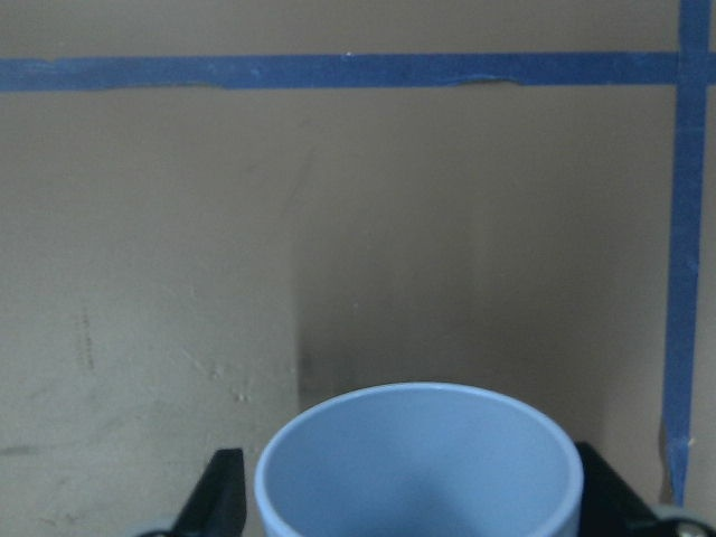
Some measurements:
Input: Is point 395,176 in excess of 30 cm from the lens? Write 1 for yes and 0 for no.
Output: 0
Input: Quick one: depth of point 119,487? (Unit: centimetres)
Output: about 17.4 cm
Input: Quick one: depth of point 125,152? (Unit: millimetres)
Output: about 160 mm
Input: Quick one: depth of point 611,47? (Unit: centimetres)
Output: about 16.0 cm
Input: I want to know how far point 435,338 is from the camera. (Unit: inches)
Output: about 6.7 in
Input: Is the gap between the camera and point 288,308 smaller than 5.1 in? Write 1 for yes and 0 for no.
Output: 0
